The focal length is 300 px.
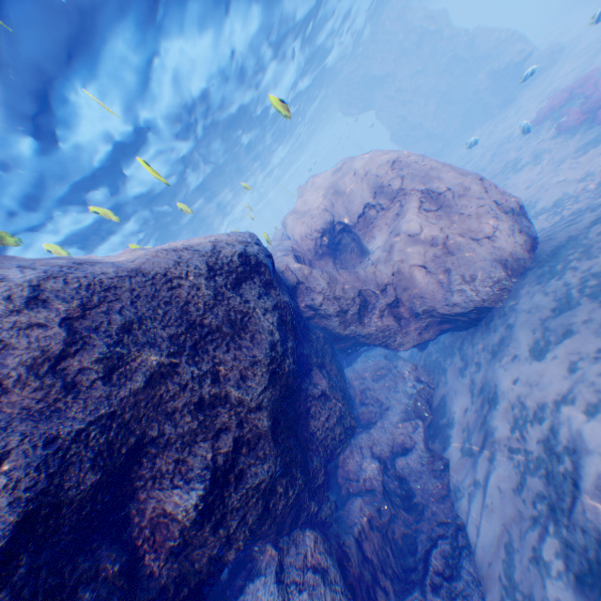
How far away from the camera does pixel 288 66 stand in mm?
18031

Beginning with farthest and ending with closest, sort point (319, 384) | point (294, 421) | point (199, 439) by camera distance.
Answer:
point (319, 384), point (294, 421), point (199, 439)

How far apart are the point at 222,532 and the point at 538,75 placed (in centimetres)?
3281

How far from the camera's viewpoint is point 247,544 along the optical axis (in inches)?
179

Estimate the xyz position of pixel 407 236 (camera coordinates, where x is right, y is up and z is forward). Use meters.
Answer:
(2.61, 1.57, 7.36)

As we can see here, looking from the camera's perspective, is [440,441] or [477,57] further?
[477,57]

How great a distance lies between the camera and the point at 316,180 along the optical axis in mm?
10359

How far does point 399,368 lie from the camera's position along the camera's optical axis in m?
8.69

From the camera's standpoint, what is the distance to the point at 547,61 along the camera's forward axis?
71.4 feet

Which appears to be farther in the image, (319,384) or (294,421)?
(319,384)

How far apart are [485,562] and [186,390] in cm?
519

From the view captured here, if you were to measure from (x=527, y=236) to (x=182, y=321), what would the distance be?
7.59 meters

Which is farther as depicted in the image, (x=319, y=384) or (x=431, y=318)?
(x=431, y=318)

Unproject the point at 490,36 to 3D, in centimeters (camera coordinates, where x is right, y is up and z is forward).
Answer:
(1541, 2143, 2436)

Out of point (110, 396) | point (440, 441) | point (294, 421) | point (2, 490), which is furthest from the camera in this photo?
point (440, 441)

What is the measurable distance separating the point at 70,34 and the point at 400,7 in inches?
1225

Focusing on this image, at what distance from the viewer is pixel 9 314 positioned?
10.7 feet

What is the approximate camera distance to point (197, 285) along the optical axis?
4355mm

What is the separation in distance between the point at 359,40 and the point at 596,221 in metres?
29.4

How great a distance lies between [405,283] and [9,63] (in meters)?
9.86

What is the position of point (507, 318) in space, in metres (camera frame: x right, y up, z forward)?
(4.14, -0.37, 6.01)

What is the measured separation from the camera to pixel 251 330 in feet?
15.1

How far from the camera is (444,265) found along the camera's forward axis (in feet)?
22.8
